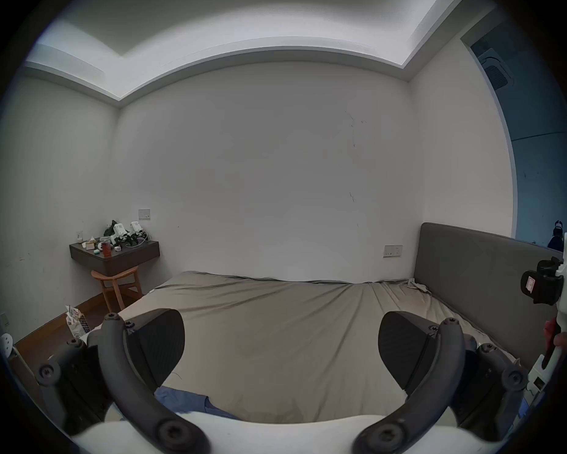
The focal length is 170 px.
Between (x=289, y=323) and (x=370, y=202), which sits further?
(x=370, y=202)

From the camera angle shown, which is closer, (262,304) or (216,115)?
(262,304)

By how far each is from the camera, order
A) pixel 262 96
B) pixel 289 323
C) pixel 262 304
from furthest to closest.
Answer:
pixel 262 96 > pixel 262 304 > pixel 289 323

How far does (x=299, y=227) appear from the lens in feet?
4.038

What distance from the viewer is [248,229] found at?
1255mm

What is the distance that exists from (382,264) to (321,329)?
0.811m

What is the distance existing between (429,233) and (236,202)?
1.487m

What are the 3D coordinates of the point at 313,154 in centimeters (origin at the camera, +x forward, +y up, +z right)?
(116.0, 51.9, 21.6)

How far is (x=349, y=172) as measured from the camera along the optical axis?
3.808ft

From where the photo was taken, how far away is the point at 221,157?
3.935 ft

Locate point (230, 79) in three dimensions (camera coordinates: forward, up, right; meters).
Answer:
(1.103, 1.278, -0.461)

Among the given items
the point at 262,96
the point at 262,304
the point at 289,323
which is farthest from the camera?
the point at 262,96

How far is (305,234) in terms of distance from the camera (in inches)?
48.58

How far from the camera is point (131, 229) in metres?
1.177

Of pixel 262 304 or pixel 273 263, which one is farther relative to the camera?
pixel 273 263

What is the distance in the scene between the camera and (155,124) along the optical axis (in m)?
1.184

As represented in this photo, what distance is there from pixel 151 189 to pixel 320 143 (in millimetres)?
1493

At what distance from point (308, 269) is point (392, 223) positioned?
2.442ft

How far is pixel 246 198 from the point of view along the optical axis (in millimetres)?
1227

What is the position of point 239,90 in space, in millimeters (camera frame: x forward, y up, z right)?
(1117, 1130, -364)

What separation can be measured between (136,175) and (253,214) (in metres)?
1.293

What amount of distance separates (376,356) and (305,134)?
137.1 cm

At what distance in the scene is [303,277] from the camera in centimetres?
127.5
